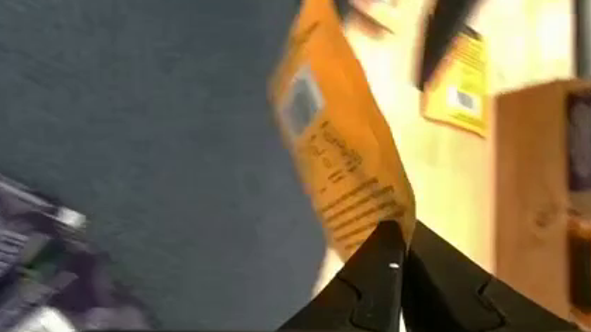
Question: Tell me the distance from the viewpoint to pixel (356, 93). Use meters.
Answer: 0.103 m, roughly.

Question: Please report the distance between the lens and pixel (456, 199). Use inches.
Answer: Roughly 10.9 in.

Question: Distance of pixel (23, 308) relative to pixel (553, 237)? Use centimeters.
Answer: Just about 26.2 cm.

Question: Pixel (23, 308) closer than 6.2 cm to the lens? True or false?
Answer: false

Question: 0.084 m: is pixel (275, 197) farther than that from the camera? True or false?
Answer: true

